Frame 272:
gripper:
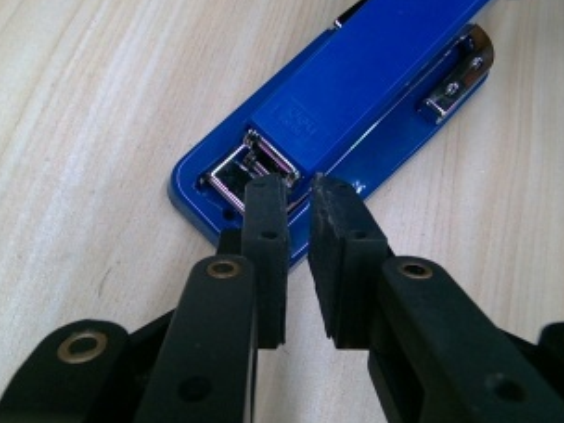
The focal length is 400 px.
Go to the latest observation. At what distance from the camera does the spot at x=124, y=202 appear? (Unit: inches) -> 5.1 inches
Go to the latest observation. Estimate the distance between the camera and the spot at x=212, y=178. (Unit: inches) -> 4.9 inches
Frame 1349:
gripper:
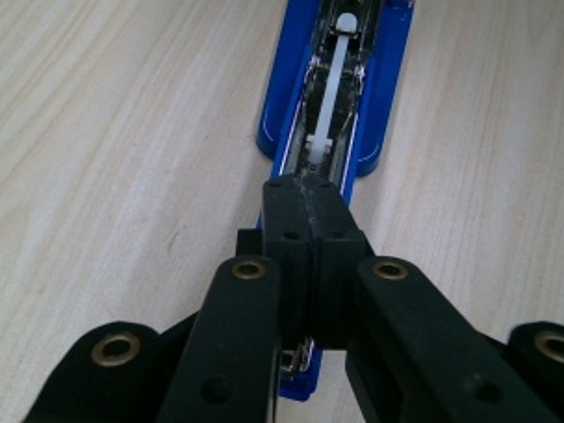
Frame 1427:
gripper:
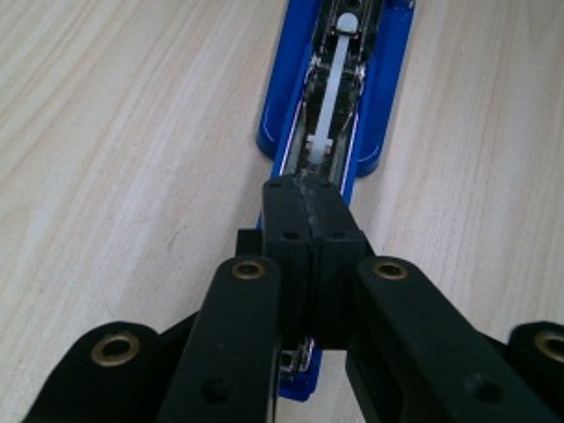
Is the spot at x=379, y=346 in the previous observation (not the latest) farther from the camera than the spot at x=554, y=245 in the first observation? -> No
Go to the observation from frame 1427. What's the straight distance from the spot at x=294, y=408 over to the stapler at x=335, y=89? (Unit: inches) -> 4.2 inches
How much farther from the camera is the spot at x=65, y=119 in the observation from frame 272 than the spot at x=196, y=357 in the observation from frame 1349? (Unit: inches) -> 3.1 inches
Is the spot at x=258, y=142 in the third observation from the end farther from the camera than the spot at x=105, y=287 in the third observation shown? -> No
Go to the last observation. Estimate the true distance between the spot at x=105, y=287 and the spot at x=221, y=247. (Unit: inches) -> 1.7 inches
